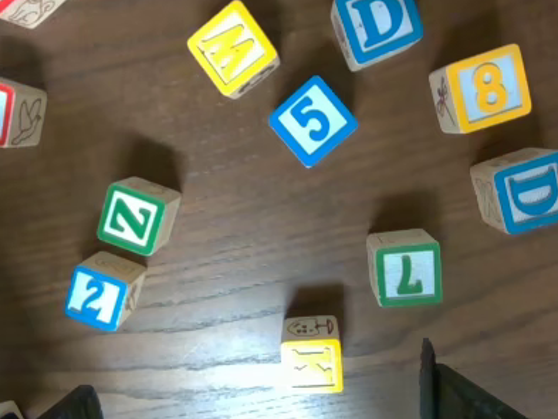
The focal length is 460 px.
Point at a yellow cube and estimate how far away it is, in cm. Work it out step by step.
Position in the image: (311, 340)
Edge pixels: (312, 317), (312, 392)
Size in pixels = 392 − 317 = 75 px
Physical size ≈ 3.9 cm
Distance from the camera = focal length × physical size ÷ size in pixels = 460 × 3.9 ÷ 75 = 23.9 cm
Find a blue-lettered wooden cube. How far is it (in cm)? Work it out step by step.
Position in the image: (314, 122)
Edge pixels: (287, 144), (339, 99)
Size in pixels = √((339 − 287)² + (144 − 99)²) = 69 px
Physical size ≈ 2.9 cm
Distance from the camera = focal length × physical size ÷ size in pixels = 460 × 2.9 ÷ 69 = 19.3 cm
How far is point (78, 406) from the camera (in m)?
0.081
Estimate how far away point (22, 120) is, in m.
0.230
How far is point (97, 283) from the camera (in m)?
0.236
